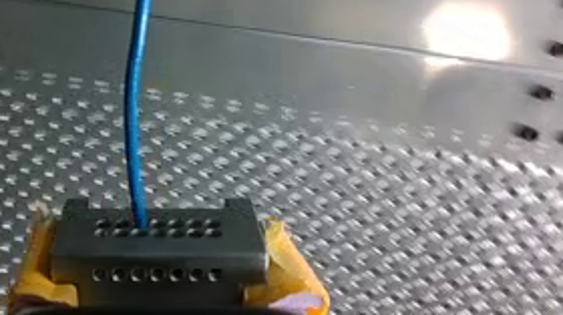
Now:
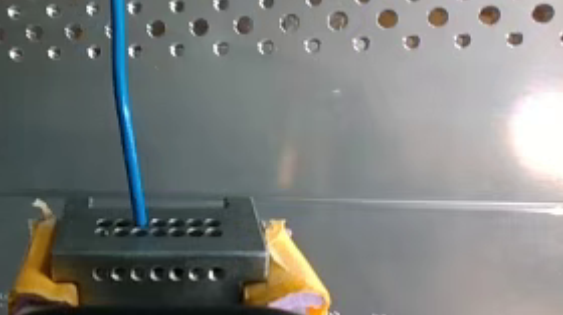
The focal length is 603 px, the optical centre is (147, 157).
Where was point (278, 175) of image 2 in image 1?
[189, 7]
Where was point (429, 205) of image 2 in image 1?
[276, 38]
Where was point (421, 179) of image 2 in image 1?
[274, 21]
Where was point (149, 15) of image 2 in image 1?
out of view
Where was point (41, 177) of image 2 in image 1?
out of view
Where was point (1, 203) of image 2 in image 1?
[0, 3]
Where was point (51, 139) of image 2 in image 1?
out of view
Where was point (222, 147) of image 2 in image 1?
out of view
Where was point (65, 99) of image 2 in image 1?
out of view
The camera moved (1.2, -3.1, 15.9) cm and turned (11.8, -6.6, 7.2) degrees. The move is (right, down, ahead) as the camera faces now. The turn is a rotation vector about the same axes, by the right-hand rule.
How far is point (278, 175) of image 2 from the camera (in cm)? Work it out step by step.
In image 1: (189, 7)
Lens distortion: small
Corrected for the turn = (189, 7) rotated by (-11.8, 6.6, -7.2) degrees = (246, 125)
Shift in y = 125 - 175 = -50 px
Pixels from centre = 125 - 157 = -32 px
Depth = (focal length * move down - pixels from centre * move ahead) / shift = (603 * (-3.1) - (-32) * 15.9) / (-50) = (-1869.3 - (-508.8)) / (-50) = -1360.5 / (-50) = 27.2 cm
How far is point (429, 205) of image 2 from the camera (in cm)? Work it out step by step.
In image 1: (276, 38)
Lens distortion: small
Corrected for the turn = (276, 38) rotated by (-11.8, 6.6, -7.2) degrees = (339, 142)
Shift in x = 339 - 429 = -90 px
Pixels from centre = 339 - 147 = 192 px
Depth = (focal length * move right - pixels from centre * move ahead) / shift = (603 * 1.2 - 192 * 15.9) / (-90) = (723.6 - 3052.8) / (-90) = -2329.2 / (-90) = 25.9 cm
